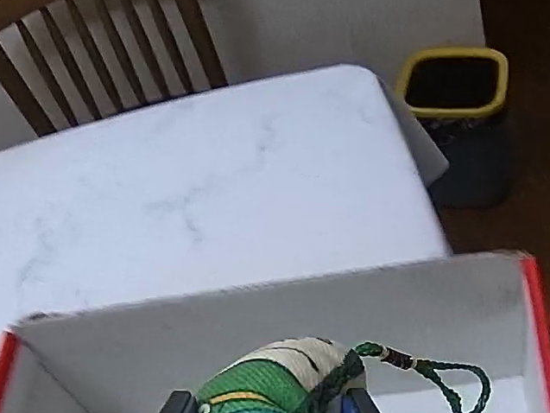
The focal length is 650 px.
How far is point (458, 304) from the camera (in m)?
0.30
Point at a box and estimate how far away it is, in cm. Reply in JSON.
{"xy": [89, 371], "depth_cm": 36.7}
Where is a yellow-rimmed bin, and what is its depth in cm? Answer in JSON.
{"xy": [453, 91], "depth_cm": 136.4}
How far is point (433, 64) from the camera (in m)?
1.36
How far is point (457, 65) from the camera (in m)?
1.33
